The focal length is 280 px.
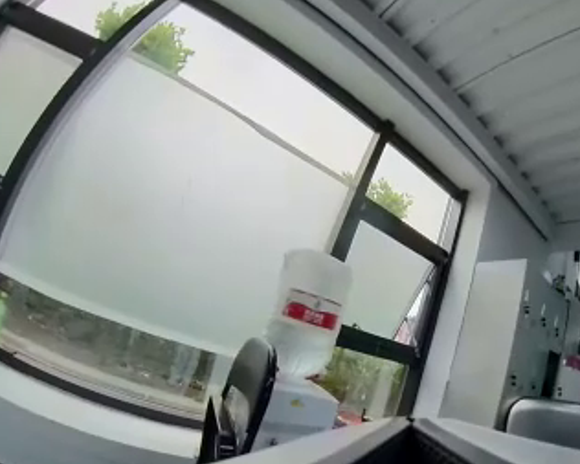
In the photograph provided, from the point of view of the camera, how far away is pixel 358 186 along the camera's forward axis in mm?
1695

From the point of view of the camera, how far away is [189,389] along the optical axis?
1.413 meters

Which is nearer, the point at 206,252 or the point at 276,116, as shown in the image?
the point at 206,252

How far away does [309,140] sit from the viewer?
1.756 metres

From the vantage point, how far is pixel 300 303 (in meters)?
0.904

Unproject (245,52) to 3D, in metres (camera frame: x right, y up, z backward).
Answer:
(-0.342, 1.099, -1.718)

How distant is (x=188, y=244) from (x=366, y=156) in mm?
1186

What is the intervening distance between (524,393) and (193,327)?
1905 millimetres

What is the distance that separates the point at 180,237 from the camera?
1.460 metres

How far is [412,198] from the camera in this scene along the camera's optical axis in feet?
6.461

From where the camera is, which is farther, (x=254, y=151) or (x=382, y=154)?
(x=382, y=154)

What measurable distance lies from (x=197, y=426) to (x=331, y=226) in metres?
1.298

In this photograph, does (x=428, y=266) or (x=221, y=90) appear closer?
(x=221, y=90)

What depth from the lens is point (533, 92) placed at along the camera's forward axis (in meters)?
1.255

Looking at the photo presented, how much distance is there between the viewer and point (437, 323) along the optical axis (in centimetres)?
167.8

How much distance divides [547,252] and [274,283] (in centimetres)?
276.4

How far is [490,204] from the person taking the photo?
5.770 ft

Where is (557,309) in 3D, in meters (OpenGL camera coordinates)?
(1.832, -0.503, -1.272)

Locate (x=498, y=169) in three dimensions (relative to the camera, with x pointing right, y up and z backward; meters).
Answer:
(1.550, 0.568, -1.746)

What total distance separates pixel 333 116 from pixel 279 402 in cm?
169.9

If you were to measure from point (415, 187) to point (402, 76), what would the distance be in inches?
32.68
